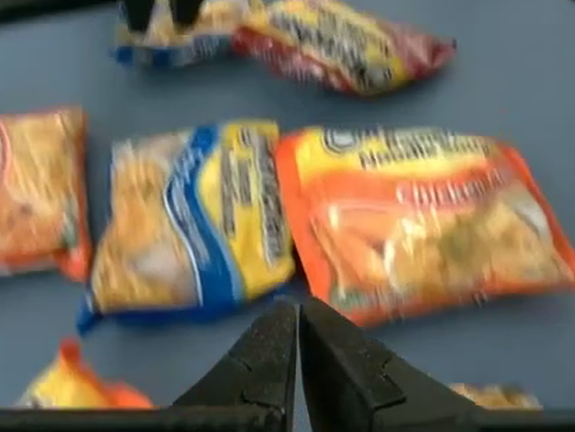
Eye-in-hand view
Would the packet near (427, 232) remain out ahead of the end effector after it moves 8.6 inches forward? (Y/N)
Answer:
N
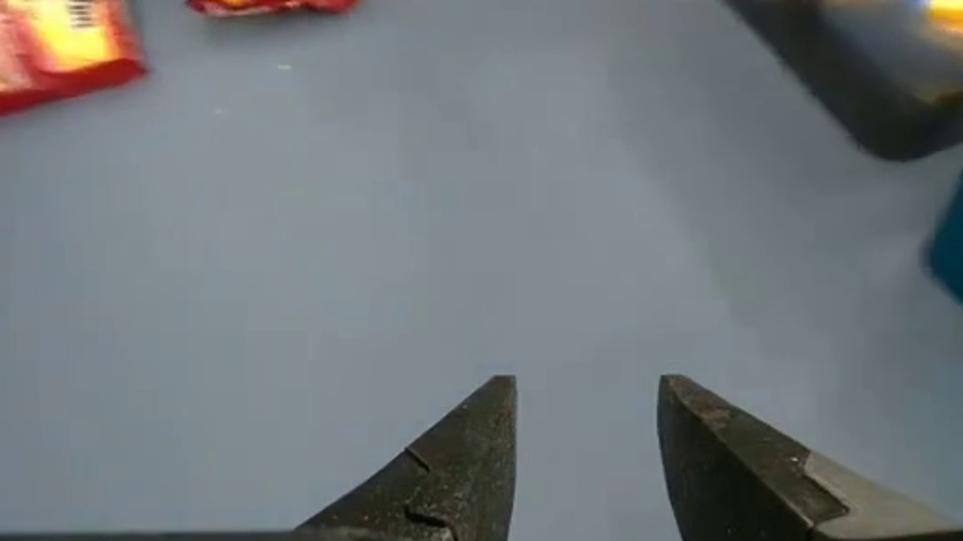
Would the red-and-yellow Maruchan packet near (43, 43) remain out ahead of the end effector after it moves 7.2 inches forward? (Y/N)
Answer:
Y
